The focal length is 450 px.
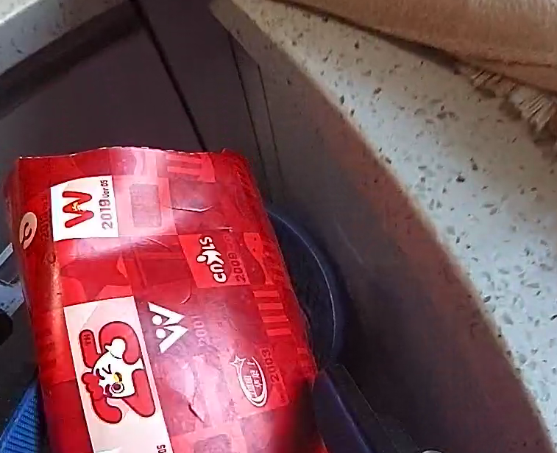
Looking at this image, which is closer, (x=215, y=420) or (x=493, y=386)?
(x=215, y=420)

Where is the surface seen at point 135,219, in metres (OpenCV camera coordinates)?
(-0.037, -0.002, 0.112)

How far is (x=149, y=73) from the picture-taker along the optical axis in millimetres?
297

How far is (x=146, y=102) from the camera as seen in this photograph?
0.32 meters

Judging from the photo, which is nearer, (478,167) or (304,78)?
(478,167)

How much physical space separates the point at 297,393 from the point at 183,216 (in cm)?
5.4

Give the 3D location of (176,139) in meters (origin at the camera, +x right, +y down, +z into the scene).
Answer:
(-0.086, -0.075, 0.375)

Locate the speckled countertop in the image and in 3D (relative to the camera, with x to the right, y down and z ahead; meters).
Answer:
[450, 241], at (0.049, 0.004, 0.121)

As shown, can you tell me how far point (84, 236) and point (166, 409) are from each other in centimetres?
4.7

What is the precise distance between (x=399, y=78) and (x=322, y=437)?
112mm

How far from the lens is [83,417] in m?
0.08

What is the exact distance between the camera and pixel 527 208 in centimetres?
12.2

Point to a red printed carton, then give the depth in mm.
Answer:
(171,353), 97 mm

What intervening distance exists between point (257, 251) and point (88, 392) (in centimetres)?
5.8

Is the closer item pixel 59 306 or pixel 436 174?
pixel 59 306

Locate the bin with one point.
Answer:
(315,294)

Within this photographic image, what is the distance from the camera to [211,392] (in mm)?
96

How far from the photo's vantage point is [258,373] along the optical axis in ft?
0.34

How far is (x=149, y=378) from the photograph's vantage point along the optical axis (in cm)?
9.2

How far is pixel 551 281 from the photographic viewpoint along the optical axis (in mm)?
112
